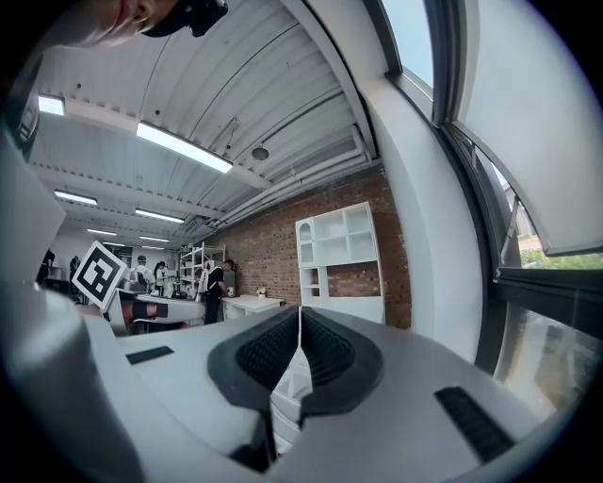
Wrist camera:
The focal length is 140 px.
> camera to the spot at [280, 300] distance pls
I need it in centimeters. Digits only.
222.8
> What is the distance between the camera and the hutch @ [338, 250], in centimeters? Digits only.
182.9
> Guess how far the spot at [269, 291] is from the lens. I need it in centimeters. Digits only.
249.4
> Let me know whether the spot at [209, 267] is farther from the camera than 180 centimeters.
yes
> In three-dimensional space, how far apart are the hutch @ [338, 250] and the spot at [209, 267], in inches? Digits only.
106.7
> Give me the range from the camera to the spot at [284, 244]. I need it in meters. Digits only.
2.448
